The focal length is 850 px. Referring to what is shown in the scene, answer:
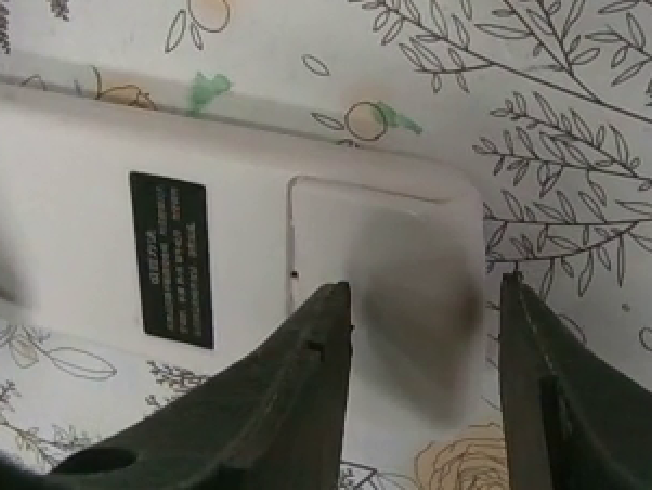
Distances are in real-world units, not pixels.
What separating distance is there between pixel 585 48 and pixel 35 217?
11.7cm

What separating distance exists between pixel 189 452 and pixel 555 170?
0.096 m

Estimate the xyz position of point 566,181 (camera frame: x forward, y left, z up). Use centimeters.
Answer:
(15.2, -4.4, 1.2)

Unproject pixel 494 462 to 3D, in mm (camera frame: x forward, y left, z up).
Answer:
(184, -37, -47)

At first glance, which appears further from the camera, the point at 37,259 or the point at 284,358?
the point at 37,259

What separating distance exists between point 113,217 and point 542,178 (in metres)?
0.085

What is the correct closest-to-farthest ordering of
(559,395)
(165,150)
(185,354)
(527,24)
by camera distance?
(559,395) < (527,24) < (165,150) < (185,354)

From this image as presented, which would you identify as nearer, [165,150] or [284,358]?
[284,358]

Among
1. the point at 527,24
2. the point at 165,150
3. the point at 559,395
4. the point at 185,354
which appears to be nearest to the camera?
the point at 559,395

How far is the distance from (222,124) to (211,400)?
0.089m

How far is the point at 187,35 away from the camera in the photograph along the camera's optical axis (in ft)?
0.576

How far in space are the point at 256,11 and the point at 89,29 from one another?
4.1 cm

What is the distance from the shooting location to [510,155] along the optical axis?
0.155m

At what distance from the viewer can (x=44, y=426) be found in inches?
9.60

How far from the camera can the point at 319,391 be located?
110 millimetres

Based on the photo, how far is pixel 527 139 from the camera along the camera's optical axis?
15.2 cm

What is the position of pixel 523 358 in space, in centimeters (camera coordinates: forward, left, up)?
(10.6, -2.5, -1.4)

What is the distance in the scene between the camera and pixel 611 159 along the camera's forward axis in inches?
5.79

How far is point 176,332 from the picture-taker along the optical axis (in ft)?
0.603

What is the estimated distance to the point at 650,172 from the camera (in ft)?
0.475

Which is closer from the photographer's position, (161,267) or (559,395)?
(559,395)

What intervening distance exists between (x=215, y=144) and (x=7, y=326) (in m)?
0.103

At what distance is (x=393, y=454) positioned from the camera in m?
0.196
